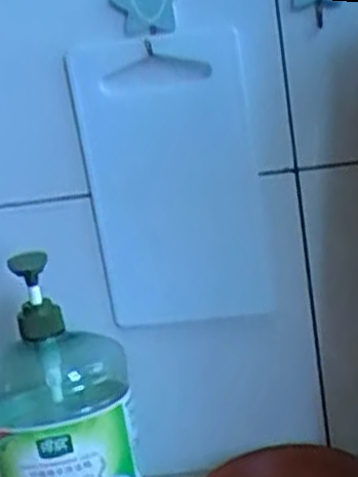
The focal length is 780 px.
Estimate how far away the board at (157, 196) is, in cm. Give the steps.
Edges: (148, 37), (193, 321)
Physical size: about 25.5 cm
Size in pixels = sqrt((193 - 148)^2 + (321 - 37)^2) = 288 px
Depth = focal length * physical size / size in pixels = 780 * 25.5 / 288 = 69.1 cm
